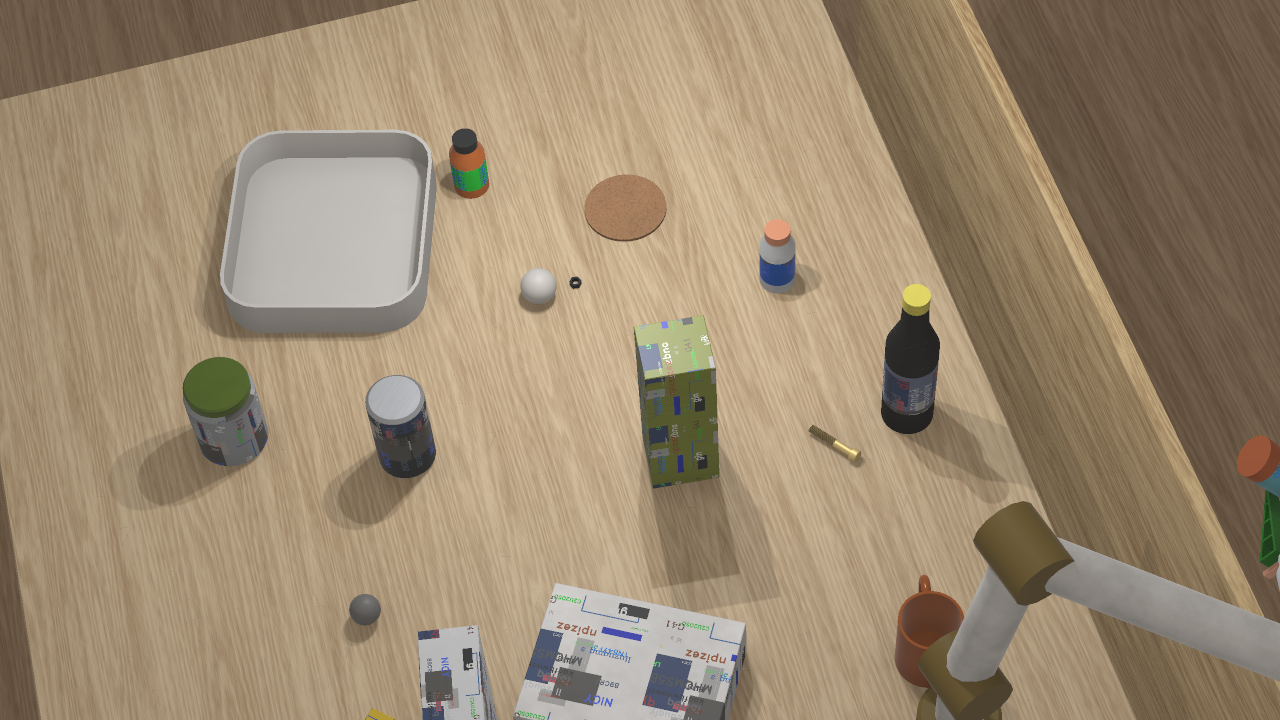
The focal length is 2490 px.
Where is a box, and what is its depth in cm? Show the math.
Location: (678, 401)
Edge pixels: (640, 404), (716, 398)
Size in the image = √((716 - 640)² + (404 - 398)²) = 76 px
Real size ≈ 8.3 cm
Depth = focal length × real size / size in the image = 2490 × 8.3 / 76 = 271.9 cm
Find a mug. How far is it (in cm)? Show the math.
Location: (923, 628)
Edge pixels: (901, 675), (942, 593)
Size in the image = √((942 - 901)² + (675 - 593)²) = 92 px
Real size ≈ 9.8 cm
Depth = focal length × real size / size in the image = 2490 × 9.8 / 92 = 265.2 cm
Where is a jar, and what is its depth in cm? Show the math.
Location: (224, 411)
Edge pixels: (207, 359), (242, 463)
Size in the image = √((242 - 207)² + (463 - 359)²) = 110 px
Real size ≈ 13.0 cm
Depth = focal length × real size / size in the image = 2490 × 13.0 / 110 = 294.3 cm
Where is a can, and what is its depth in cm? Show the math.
Location: (400, 426)
Edge pixels: (372, 433), (429, 419)
Size in the image = √((429 - 372)² + (433 - 419)²) = 59 px
Real size ≈ 6.5 cm
Depth = focal length × real size / size in the image = 2490 × 6.5 / 59 = 274.3 cm
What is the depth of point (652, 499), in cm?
281.0
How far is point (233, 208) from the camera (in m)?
3.005
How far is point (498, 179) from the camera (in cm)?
307.8
